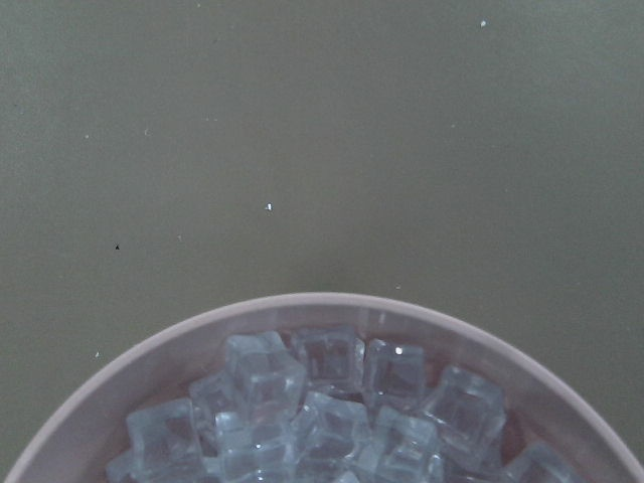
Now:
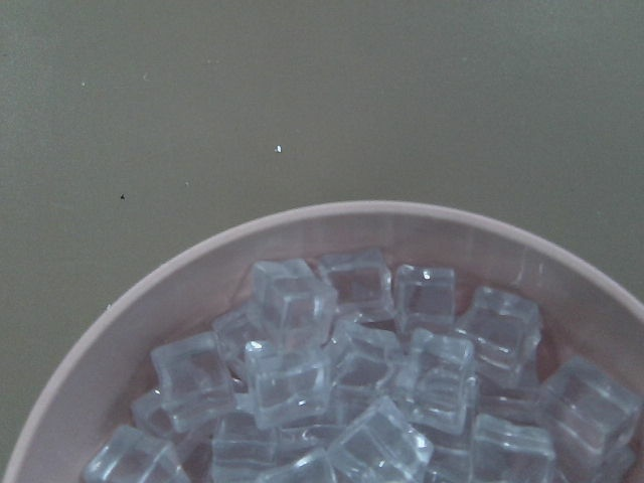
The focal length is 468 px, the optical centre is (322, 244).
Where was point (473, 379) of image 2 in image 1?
[437, 458]
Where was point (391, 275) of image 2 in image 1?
[364, 347]
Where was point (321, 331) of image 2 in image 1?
[290, 405]
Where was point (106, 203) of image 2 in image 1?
[101, 252]
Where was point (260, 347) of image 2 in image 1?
[228, 420]
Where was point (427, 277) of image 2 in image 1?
[398, 352]
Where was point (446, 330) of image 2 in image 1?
[412, 410]
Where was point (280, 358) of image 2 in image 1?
[247, 433]
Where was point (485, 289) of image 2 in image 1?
[453, 368]
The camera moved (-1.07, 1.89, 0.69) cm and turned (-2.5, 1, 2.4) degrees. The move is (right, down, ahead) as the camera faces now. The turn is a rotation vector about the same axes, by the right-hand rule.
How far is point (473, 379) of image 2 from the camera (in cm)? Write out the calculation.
Match in image 1: (437, 458)
Lens distortion: small
Without the rotation = (437, 458) rotated by (2.5, -1, -2.4) degrees = (435, 428)
Parallax in y = 428 - 379 = 49 px
Pixels from centre = 428 - 244 = 184 px
Depth = (focal length · move down - pixels from centre · move ahead) / parallax = (468 · 1.89 - 184 · 0.69) / 49 = (884.52 - 126.96) / 49 = 757.56 / 49 = 15.5 cm
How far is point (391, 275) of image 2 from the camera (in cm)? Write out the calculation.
Match in image 1: (364, 347)
Lens distortion: small
Without the rotation = (364, 347) rotated by (2.5, -1, -2.4) degrees = (359, 324)
Parallax in y = 324 - 275 = 49 px
Pixels from centre = 324 - 244 = 80 px
Depth = (focal length · move down - pixels from centre · move ahead) / parallax = (468 · 1.89 - 80 · 0.69) / 49 = (884.52 - 55.2) / 49 = 829.32 / 49 = 16.9 cm
